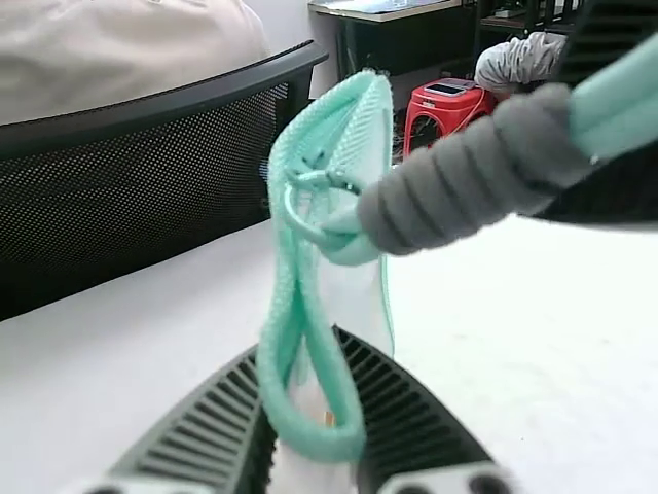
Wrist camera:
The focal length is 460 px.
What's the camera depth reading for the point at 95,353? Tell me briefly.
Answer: The estimated depth of the point at 95,353 from the camera is 39.7 centimeters.
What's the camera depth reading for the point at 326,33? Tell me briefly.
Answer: The estimated depth of the point at 326,33 from the camera is 222.8 centimeters.
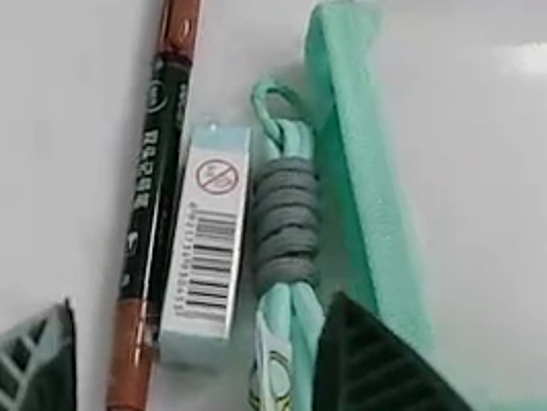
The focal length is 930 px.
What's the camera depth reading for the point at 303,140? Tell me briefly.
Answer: The estimated depth of the point at 303,140 from the camera is 25.0 centimeters.
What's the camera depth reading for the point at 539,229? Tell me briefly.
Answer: The estimated depth of the point at 539,229 from the camera is 25.0 centimeters.
